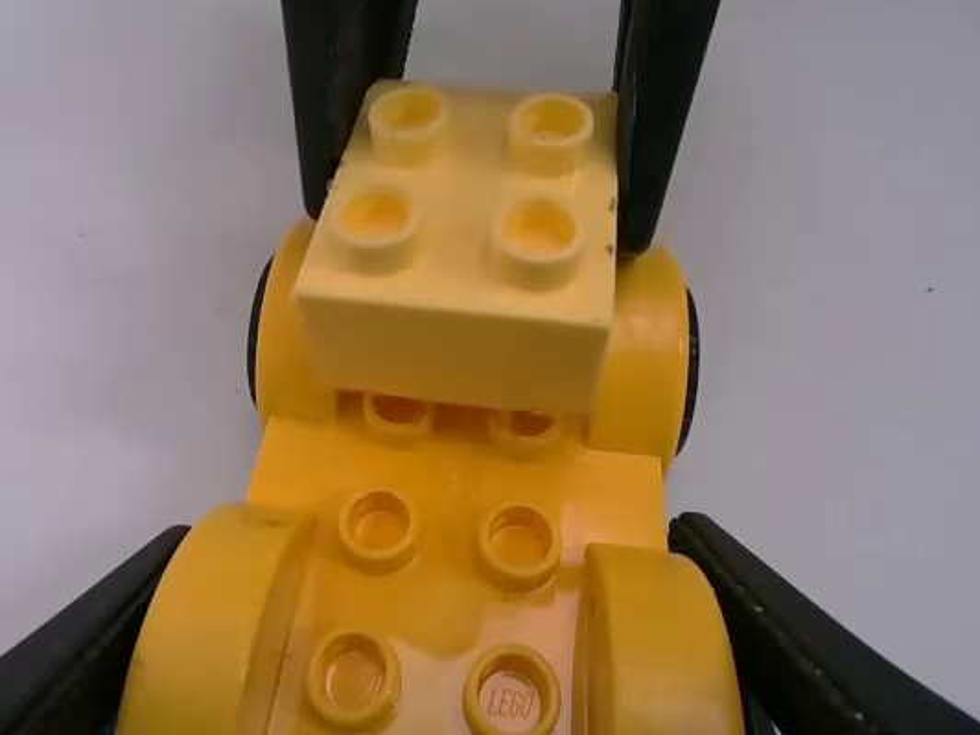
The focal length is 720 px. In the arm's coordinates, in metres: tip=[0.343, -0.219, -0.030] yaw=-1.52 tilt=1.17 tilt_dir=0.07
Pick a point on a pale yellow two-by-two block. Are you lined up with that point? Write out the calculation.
Pale yellow two-by-two block: at (454, 321)
Where the gripper would land if it went straight down: (432, 560)
Offset right in the image ≈ 0.005 m
Offset up in the image ≈ 0.011 m
Image right, in the arm's axes = (cos(yaw), sin(yaw)) = (cos(-1.52), sin(-1.52)) = (0.051, -0.999)
Image up, in the arm's axes = (-sin(yaw), cos(yaw)) = (0.999, 0.051)
Move = offset right × image right + offset up × image up = 0.005 × (0.051, -0.999) + 0.011 × (0.999, 0.051) = (0.011, -0.004) m
New position = tip + move = (0.343, -0.219) + (0.011, -0.004) = (0.354, -0.223) m
Distance to move = √(0.011² + (-0.004)²) = 0.012 m
Lined up (within 0.02 m)? 0.012 < 0.02, so yes
